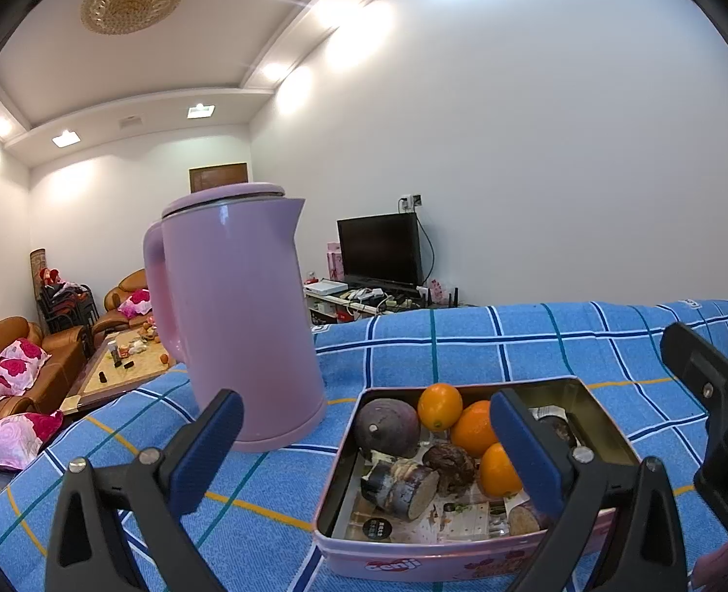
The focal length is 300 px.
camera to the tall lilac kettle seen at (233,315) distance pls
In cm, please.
In this image, the depth of the tall lilac kettle seen at (233,315) is roughly 21.4 centimeters.
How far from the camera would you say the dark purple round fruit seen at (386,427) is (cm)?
Measured from the camera, the dark purple round fruit seen at (386,427) is 19.7 centimeters away.
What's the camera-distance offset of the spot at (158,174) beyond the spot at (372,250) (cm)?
Along the optical axis, the spot at (158,174) is offset behind the spot at (372,250) by 109.8 centimeters.
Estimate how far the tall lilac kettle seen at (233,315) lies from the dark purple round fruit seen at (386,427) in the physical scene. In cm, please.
In the real scene, the dark purple round fruit seen at (386,427) and the tall lilac kettle seen at (233,315) are separated by 14.2 centimeters, point to point.
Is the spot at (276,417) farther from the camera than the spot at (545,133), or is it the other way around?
As for the spot at (276,417) and the spot at (545,133), the farther away is the spot at (545,133).
